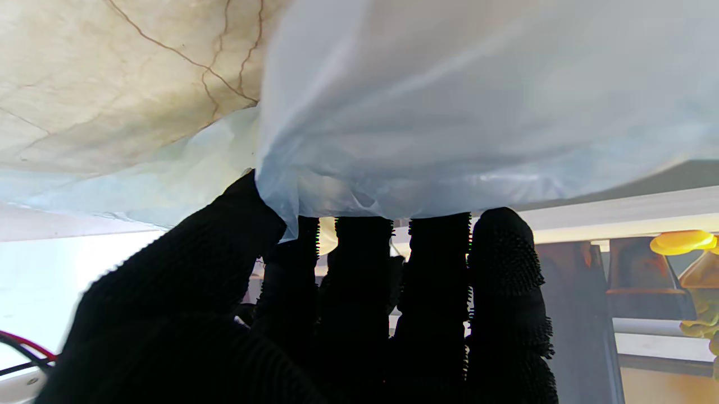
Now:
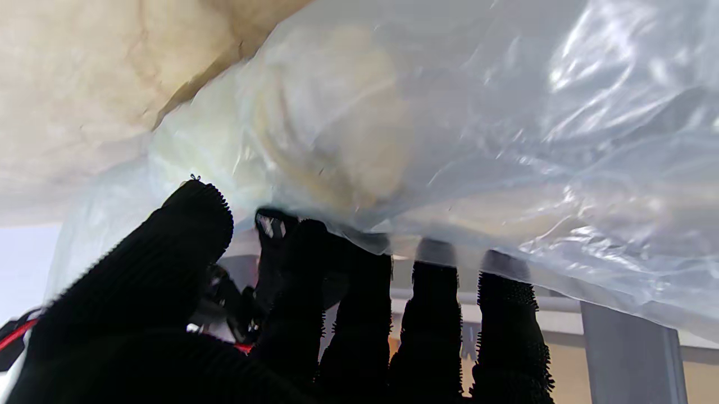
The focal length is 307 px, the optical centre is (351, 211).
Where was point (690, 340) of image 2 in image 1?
[626, 349]
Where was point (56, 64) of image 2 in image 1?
[140, 134]
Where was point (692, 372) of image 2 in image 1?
[629, 376]
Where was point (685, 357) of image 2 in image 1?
[623, 364]
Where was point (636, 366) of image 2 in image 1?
[585, 372]
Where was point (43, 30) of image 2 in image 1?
[144, 118]
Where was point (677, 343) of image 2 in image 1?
[617, 352]
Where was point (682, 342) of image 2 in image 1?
[620, 351]
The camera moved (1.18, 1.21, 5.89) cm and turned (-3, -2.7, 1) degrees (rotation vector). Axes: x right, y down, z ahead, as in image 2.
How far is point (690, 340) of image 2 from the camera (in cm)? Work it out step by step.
Match in image 1: (626, 349)
Lens distortion: too large to triangulate
Estimated depth ≈ 32.0 cm
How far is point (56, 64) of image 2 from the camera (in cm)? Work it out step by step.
Match in image 1: (140, 134)
Lens distortion: small
Without the rotation = (140, 134) rotated by (3, 2.7, -1) degrees = (156, 123)
Parallax in x = 156 - 56 = 100 px
Pixels from centre = 156 - 351 = -195 px
Depth = (focal length * move right - pixels from centre * move ahead) / parallax = (307 * 1.18 - (-195) * 5.89) / 100 = (362.26 - (-1148.55)) / 100 = 1510.81 / 100 = 15.1 cm
